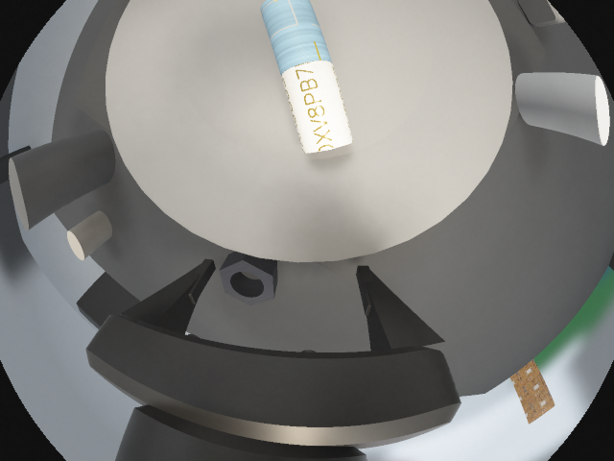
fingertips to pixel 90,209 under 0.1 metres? Nope.
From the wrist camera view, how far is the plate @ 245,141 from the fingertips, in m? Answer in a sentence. Measured at the fingertips, my distance to the plate @ 245,141 is 0.072 metres.
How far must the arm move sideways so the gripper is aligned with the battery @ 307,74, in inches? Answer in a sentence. The lateral offset of the battery @ 307,74 from the gripper fingertips is 0.6 inches right.
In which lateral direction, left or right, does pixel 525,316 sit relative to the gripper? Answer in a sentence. The lateral correction needed for pixel 525,316 is to the right.
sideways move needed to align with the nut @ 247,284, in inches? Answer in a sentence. The arm's lateral step to align the jaws with the nut @ 247,284 is 1.0 inches left.
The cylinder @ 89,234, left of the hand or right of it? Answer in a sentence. To bring the tool in line with the cylinder @ 89,234, nudge it left.
